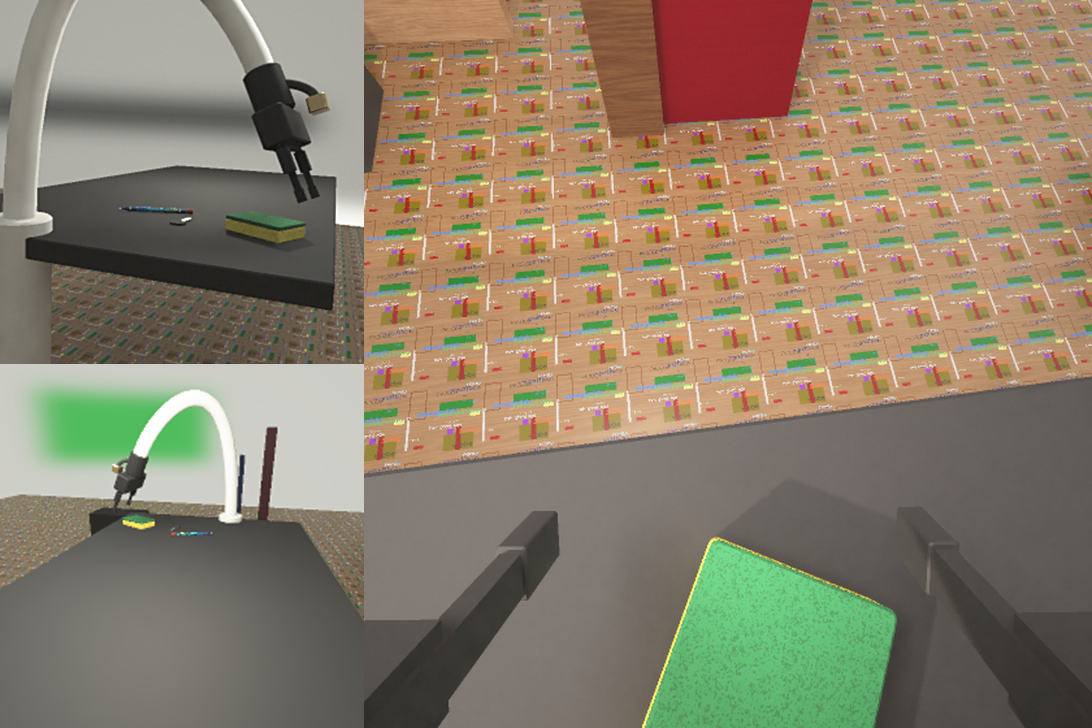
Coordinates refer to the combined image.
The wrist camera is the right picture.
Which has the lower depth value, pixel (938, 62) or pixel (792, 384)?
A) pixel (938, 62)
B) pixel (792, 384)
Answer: B) pixel (792, 384)
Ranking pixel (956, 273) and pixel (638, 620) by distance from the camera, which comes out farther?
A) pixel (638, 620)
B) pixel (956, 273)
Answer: B) pixel (956, 273)
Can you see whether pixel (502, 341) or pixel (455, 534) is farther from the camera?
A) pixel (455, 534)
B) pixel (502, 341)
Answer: B) pixel (502, 341)
